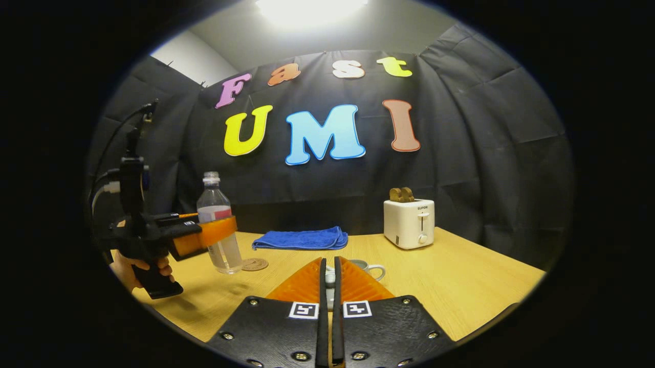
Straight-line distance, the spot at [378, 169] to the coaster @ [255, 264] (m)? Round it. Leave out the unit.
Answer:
0.62
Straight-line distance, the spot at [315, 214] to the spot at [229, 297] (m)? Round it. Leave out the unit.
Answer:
0.53
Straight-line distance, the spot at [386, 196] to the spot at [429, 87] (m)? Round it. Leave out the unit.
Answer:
0.79
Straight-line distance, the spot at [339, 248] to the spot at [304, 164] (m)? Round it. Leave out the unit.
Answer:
0.43
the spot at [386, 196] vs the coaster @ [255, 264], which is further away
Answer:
spot at [386, 196]
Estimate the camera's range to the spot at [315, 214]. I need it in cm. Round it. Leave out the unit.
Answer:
71
